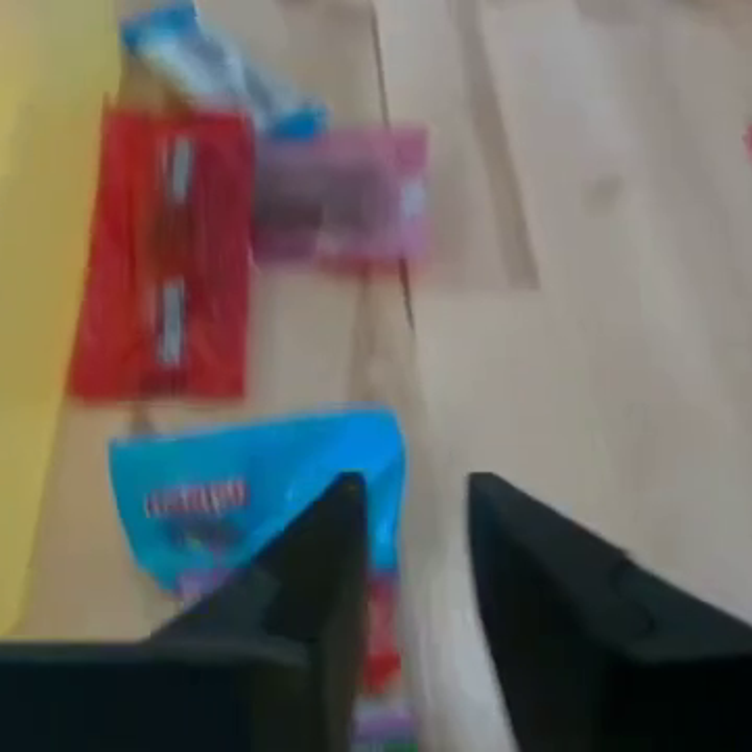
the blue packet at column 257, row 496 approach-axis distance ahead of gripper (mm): 32
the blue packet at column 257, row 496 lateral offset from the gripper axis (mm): left: 31
